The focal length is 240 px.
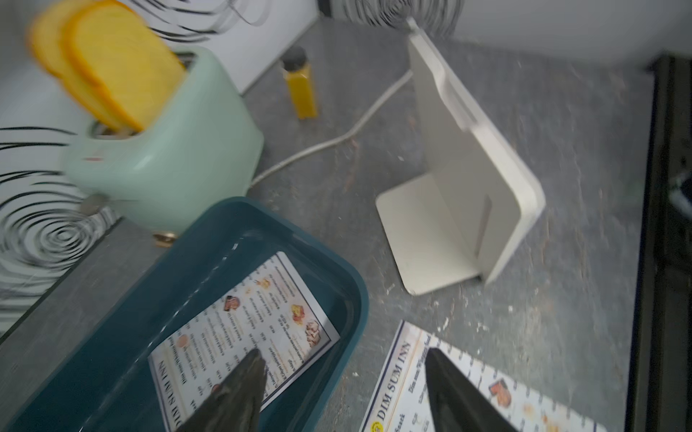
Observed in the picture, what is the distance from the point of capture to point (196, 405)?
0.273 meters

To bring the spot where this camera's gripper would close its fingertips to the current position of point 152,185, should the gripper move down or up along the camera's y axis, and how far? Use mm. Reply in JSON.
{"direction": "up", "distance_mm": 83}

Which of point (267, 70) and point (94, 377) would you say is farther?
point (267, 70)

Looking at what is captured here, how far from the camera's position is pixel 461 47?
0.523 m

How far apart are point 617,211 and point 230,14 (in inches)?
28.74

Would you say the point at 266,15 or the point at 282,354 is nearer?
the point at 282,354

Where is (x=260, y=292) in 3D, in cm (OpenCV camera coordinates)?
(-11.2, 9.4, 32.6)

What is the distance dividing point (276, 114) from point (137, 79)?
25.8 cm

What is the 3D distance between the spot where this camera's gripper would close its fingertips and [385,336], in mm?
220

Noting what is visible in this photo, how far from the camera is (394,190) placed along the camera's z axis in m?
0.372

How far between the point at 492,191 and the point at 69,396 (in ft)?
1.458

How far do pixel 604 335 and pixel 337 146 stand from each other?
0.423 meters

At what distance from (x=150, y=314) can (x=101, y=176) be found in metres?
0.158

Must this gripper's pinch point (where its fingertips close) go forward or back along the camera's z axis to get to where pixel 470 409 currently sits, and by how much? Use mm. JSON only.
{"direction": "back", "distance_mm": 32}

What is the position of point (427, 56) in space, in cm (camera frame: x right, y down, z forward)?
(6.5, -11.7, 18.6)

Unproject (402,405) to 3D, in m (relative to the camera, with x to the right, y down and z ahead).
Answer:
(0.063, 0.189, 0.260)

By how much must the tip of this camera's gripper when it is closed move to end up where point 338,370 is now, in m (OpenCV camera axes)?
(-0.004, 0.075, 0.117)

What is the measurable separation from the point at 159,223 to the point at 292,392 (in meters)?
0.246

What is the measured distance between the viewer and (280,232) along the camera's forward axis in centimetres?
32.9

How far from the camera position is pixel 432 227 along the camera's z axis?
337 mm

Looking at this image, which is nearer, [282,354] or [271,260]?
[282,354]

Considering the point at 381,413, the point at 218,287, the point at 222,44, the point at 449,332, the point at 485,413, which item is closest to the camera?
the point at 485,413

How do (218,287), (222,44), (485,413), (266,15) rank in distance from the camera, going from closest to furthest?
(485,413) → (218,287) → (222,44) → (266,15)

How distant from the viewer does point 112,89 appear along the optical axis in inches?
9.22

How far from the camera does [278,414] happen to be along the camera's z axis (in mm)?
264

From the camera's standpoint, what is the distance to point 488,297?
299mm

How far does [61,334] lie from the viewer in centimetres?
33.5
